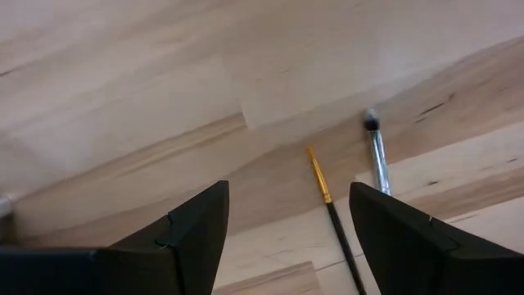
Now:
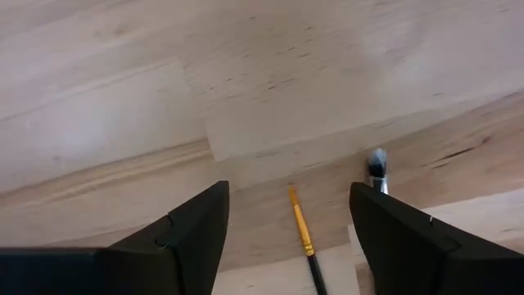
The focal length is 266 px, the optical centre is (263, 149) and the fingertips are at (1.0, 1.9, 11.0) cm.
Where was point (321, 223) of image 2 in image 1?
[335, 174]
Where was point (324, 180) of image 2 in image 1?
[334, 137]
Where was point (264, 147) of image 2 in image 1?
[285, 116]
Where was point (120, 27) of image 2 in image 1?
[177, 37]
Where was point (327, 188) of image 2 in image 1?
[336, 143]
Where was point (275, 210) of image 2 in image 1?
[297, 167]
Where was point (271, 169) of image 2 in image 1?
[292, 132]
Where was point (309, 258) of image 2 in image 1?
[329, 206]
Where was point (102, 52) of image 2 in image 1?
[163, 56]
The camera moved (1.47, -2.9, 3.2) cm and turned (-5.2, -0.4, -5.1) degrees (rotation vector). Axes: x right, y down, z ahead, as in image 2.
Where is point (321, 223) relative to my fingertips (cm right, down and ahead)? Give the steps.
Match in image 1: (335, 174)
Lens distortion: small
Without the rotation = (335, 174) rotated by (5.2, 0.4, 5.1) degrees = (335, 156)
Parallax in y = 156 − 223 = -67 px
Pixels from centre = 156 − 149 = 7 px
Depth = (focal length × move down − pixels from centre × move ahead) / parallax = (266 × (-2.9) − 7 × 3.2) / (-67) = (-771.4 − 22.4) / (-67) = -793.8 / (-67) = 11.8 cm
Right of the camera = (x − centre x) × depth / focal length = (321 − 263) × 11.8 / 266 = 2.6 cm
Down from the camera = (y − centre y) × depth / focal length = (223 − 149) × 11.8 / 266 = 3.3 cm
Offset = (right, down, depth) − fingertips = (2.6, 3.3, 11.8) − (1.0, 1.9, 11.0) = (1.6, 1.4, 0.8) cm
Between the fingers? maybe
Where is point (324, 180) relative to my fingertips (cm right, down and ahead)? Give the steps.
Match in image 1: (334, 137)
Lens distortion: small
Without the rotation = (334, 137) rotated by (5.2, 0.4, 5.1) degrees = (338, 119)
Parallax in y = 119 − 180 = -61 px
Pixels from centre = 119 − 149 = -30 px
Depth = (focal length × move down − pixels from centre × move ahead) / parallax = (266 × (-2.9) − (-30) × 3.2) / (-61) = (-771.4 − (-96)) / (-61) = -675.4 / (-61) = 11.1 cm
Right of the camera = (x − centre x) × depth / focal length = (324 − 263) × 11.1 / 266 = 2.5 cm
Down from the camera = (y − centre y) × depth / focal length = (180 − 149) × 11.1 / 266 = 1.3 cm
Offset = (right, down, depth) − fingertips = (2.5, 1.3, 11.1) − (1.0, 1.9, 11.0) = (1.5, -0.6, 0.1) cm
Between the fingers? yes
